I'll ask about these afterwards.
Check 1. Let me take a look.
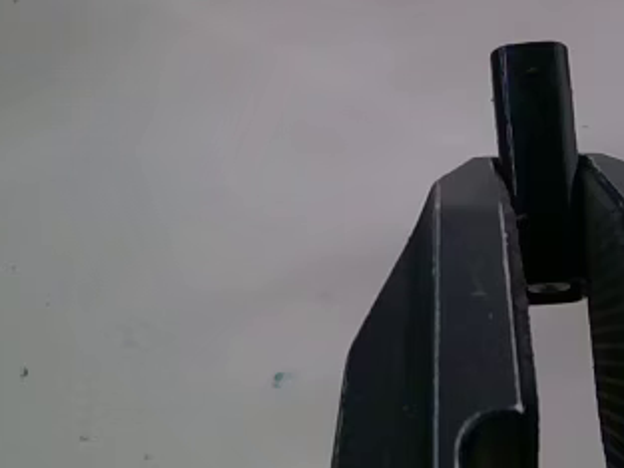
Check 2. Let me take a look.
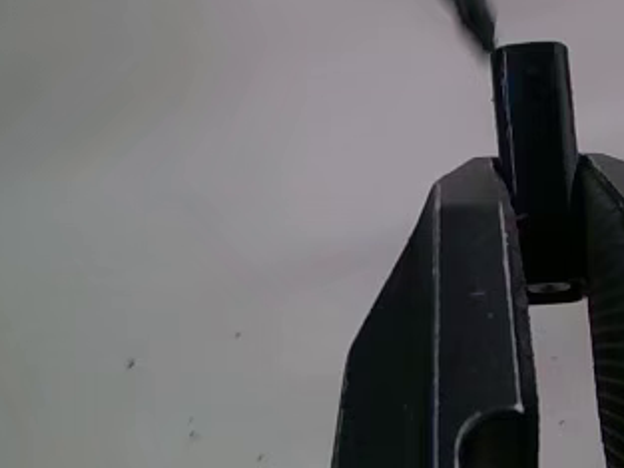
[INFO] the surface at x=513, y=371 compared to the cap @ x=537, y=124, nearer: surface at x=513, y=371
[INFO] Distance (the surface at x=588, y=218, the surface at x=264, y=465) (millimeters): 108
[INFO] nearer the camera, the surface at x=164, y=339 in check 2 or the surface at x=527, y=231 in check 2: surface at x=527, y=231 in check 2
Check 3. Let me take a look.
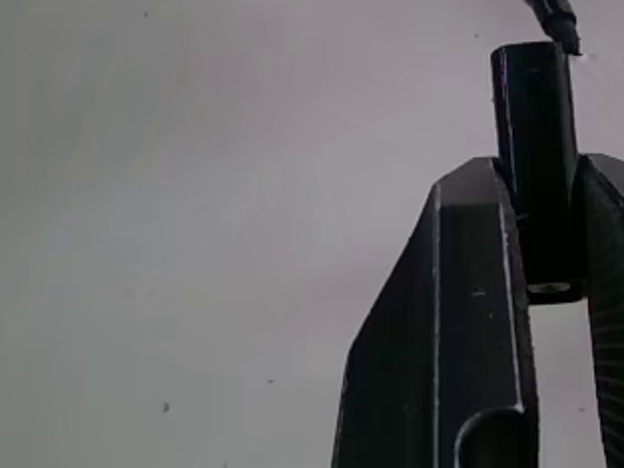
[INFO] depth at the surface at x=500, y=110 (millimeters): 100
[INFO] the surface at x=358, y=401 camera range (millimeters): 66
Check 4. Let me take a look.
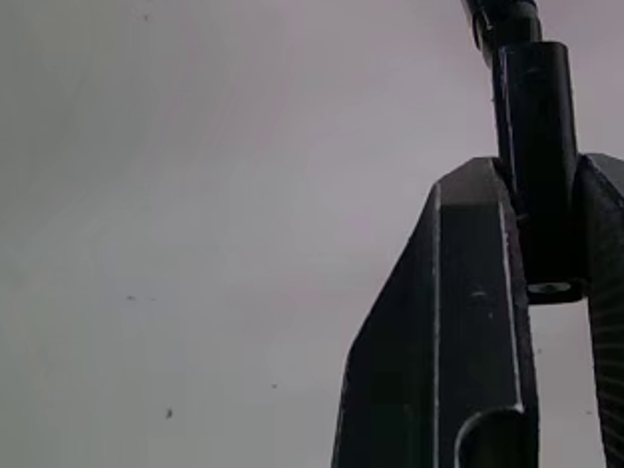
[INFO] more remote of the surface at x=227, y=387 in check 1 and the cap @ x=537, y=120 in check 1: surface at x=227, y=387 in check 1
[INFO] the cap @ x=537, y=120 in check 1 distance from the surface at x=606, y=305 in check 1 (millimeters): 30
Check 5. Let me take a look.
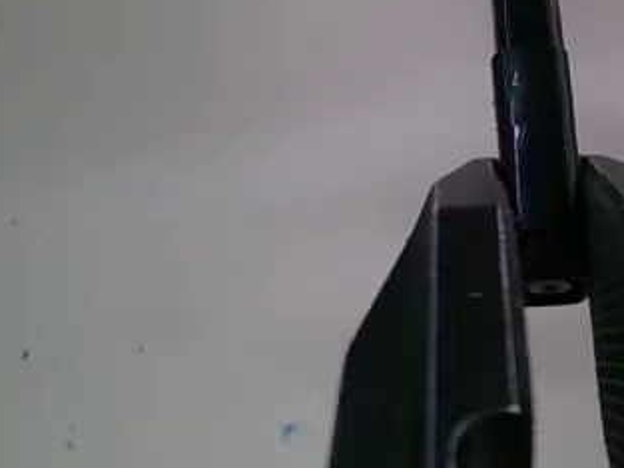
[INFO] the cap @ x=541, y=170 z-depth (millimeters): 93
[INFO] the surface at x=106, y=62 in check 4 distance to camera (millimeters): 236
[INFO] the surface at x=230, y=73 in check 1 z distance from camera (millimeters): 234
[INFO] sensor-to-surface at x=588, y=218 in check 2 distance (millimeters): 86
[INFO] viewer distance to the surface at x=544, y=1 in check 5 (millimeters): 98
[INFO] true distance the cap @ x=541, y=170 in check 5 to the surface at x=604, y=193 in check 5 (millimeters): 15
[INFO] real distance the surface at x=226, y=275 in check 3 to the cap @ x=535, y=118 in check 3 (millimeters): 116
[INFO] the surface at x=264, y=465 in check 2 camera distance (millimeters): 173
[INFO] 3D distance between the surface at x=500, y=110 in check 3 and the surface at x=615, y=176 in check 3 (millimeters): 21
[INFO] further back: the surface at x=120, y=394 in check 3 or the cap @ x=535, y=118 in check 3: surface at x=120, y=394 in check 3
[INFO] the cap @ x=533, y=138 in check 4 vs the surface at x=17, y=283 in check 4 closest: cap @ x=533, y=138 in check 4
